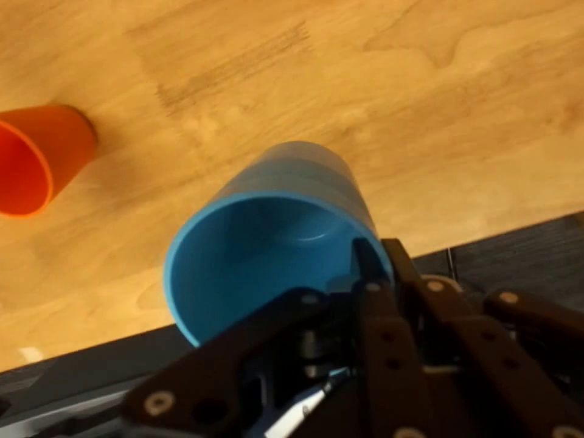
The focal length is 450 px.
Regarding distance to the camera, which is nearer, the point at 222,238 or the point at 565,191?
the point at 222,238

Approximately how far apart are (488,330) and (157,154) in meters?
0.35

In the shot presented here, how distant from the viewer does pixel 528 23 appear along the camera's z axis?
0.989 feet

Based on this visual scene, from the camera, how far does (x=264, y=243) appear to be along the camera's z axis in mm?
221

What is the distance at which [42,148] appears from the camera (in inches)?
12.80

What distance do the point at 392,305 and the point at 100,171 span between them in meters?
0.36

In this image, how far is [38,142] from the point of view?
322 mm

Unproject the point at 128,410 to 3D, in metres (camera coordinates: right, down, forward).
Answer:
(-0.029, 0.034, 0.081)

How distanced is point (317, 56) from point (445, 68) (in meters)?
0.09

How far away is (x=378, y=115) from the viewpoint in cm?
34.7

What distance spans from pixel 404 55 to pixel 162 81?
19.0cm

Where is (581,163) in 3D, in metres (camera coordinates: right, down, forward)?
(0.225, -0.043, 0.341)

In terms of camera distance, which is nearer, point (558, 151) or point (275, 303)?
point (275, 303)

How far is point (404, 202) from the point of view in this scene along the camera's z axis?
38.0cm

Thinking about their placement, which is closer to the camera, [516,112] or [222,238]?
[222,238]

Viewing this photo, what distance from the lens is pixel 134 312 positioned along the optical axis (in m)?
0.49

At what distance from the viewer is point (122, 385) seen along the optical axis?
982 mm
